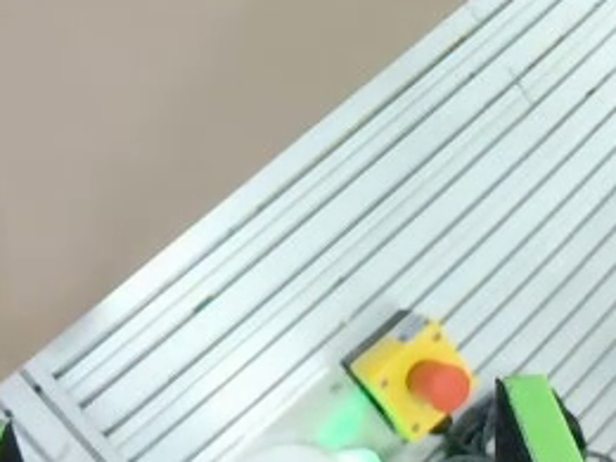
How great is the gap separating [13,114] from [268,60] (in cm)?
16.2

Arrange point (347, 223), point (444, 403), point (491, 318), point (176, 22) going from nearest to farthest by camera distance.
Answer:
1. point (176, 22)
2. point (444, 403)
3. point (347, 223)
4. point (491, 318)

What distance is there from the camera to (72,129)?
491 mm

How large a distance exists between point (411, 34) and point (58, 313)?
29.3 centimetres

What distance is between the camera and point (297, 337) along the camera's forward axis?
69.8cm

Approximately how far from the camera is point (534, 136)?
30.28 inches

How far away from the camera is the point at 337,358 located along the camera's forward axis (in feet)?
2.336

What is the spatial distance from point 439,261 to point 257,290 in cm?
16.5

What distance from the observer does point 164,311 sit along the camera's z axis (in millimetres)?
659

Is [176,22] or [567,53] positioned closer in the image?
[176,22]

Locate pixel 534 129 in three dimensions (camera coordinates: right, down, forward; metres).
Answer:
(0.208, -0.091, 0.769)

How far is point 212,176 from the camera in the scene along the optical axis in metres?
0.523

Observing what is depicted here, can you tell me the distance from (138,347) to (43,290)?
174mm

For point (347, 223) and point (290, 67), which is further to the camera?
point (347, 223)

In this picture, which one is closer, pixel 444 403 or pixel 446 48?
pixel 444 403

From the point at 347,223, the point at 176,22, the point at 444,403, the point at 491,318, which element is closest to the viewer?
the point at 176,22

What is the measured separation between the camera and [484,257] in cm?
75.7

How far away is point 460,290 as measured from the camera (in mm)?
751

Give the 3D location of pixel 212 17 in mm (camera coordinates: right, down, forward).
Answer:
(-58, -131, 516)

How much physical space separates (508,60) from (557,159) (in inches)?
4.13

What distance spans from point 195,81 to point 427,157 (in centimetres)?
27.7

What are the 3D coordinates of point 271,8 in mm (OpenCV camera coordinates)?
(-22, -140, 530)

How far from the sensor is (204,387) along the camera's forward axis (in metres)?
0.673
